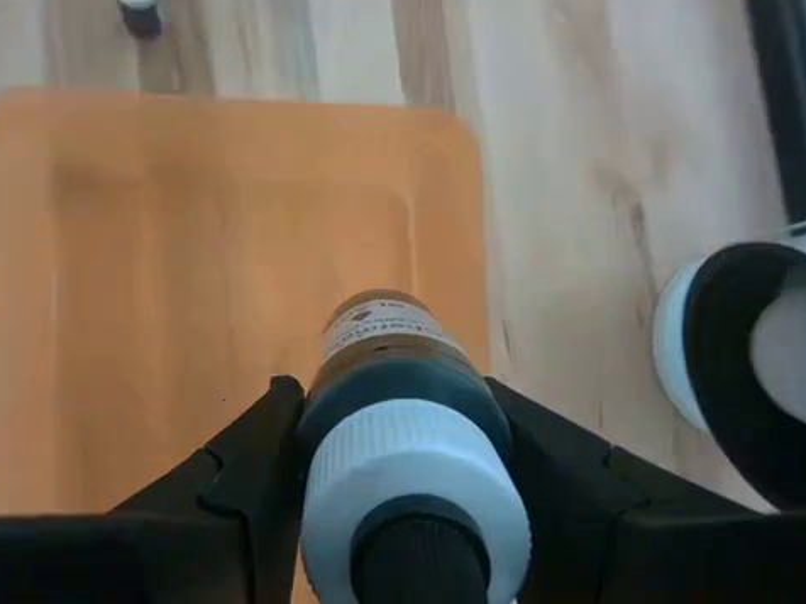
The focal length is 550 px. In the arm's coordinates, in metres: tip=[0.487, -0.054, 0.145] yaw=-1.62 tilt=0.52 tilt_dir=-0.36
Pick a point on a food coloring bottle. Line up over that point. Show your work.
Food coloring bottle: pixel (388, 361)
Spot straight below the gripper: (388, 396)
Offset right in the picture ≈ -0.008 m
Offset up in the picture ≈ 0.006 m
Picture right, in the arm's axes = (cos(yaw), sin(yaw)) = (cos(-1.62), sin(-1.62)) = (-0.049, -0.999)
Picture up, in the arm's axes = (-sin(yaw), cos(yaw)) = (0.999, -0.049)
Move = offset right * picture right + offset up * picture up = -0.008 * (-0.049, -0.999) + 0.006 * (0.999, -0.049) = (0.006, 0.008) m
New position = tip + move = (0.487, -0.054) + (0.006, 0.008) = (0.493, -0.046) m
Length of the move = sqrt(0.006^2 + 0.008^2) = 0.010 m
Already lined up (within 0.02 m)? 0.010 < 0.02, so yes
